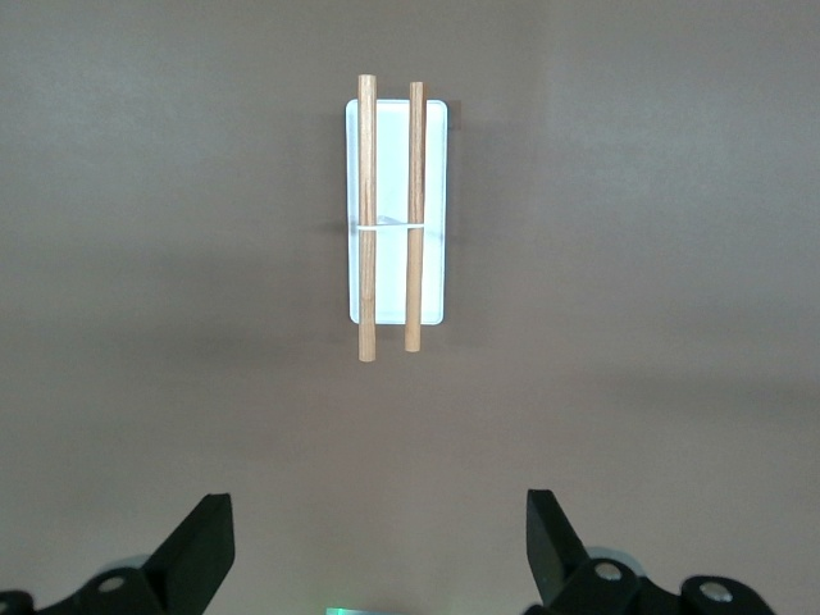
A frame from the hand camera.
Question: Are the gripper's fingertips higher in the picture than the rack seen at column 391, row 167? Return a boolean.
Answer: false

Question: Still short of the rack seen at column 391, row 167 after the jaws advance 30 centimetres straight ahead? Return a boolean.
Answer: true

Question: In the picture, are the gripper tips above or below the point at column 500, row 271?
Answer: below

